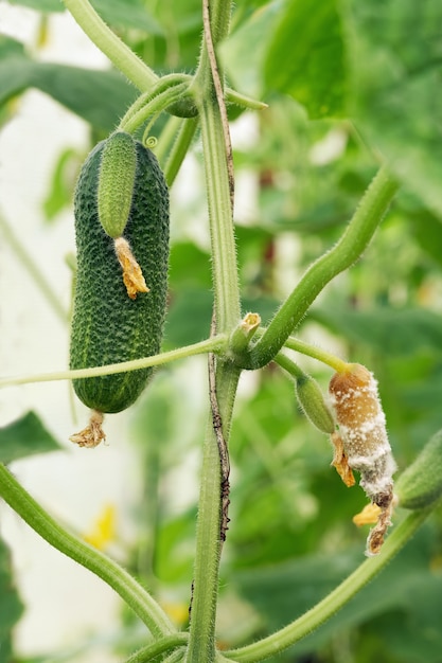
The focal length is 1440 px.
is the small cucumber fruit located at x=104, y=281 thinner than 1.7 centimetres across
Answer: no
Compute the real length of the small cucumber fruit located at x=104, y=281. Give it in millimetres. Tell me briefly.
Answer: Judging from the image, the small cucumber fruit located at x=104, y=281 is about 103 millimetres long.
